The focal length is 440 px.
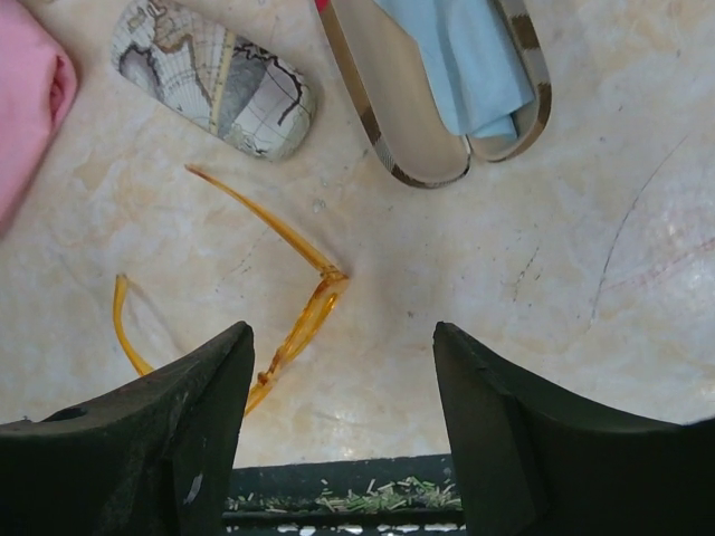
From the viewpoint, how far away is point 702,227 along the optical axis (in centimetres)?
21.1

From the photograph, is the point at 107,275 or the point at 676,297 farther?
the point at 107,275

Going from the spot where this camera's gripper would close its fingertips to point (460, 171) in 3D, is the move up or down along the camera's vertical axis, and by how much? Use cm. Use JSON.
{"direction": "up", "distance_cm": 7.4}

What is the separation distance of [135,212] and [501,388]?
1.053ft

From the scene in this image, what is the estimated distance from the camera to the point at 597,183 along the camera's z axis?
0.742 feet

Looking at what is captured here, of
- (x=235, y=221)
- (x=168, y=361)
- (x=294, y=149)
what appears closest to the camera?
(x=294, y=149)

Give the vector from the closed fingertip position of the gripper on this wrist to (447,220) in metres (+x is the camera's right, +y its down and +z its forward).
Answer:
(0.056, -0.050, 0.104)

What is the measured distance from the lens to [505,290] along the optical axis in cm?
24.4

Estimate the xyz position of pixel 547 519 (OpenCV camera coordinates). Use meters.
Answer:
(0.031, 0.040, 0.070)

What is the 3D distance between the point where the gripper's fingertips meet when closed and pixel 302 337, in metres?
0.140

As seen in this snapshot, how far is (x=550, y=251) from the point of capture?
0.773ft

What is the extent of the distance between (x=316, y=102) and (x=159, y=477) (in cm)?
24.8

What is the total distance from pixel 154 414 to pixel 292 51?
26.7 centimetres

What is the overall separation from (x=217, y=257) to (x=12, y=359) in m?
0.241

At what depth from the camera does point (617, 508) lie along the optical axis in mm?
55

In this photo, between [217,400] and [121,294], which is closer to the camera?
[217,400]

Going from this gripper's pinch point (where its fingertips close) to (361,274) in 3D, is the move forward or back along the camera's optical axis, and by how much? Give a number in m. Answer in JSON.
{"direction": "forward", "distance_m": 0.123}

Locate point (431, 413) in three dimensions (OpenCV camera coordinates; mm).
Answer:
(44, 85, 261)

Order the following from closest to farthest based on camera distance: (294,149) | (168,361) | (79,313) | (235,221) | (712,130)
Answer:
1. (712,130)
2. (294,149)
3. (235,221)
4. (168,361)
5. (79,313)

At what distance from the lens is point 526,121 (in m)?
0.200

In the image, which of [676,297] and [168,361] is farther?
[168,361]

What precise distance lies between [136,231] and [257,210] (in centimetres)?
10.8

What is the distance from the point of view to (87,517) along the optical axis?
0.059 metres

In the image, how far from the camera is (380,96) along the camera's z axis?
245 mm

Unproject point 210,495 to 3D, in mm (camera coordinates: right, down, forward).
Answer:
(-35, 53, 103)

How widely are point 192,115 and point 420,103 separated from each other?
139 millimetres

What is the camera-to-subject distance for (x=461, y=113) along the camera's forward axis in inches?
9.01
